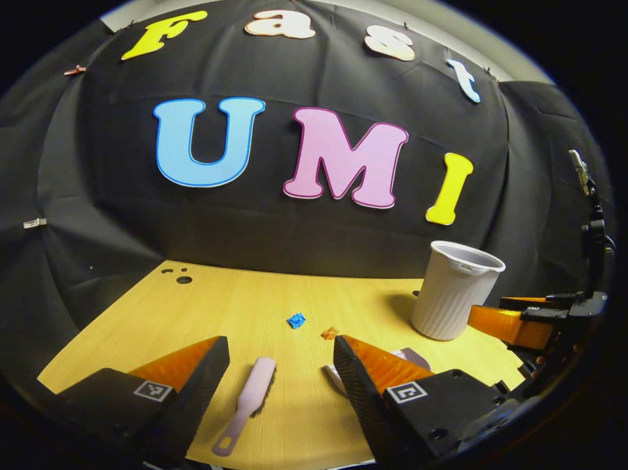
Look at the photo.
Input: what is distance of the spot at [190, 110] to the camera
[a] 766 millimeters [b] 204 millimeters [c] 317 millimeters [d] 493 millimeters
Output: [d]
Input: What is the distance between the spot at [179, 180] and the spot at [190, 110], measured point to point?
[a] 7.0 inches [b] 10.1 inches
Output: [b]
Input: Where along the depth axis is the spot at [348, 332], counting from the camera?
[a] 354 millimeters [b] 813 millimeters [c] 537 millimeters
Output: [c]
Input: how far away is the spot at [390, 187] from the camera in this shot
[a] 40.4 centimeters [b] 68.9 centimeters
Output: [b]
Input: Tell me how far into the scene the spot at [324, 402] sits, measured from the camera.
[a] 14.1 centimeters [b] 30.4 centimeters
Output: [b]
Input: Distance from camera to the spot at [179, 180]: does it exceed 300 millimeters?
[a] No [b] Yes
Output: [b]
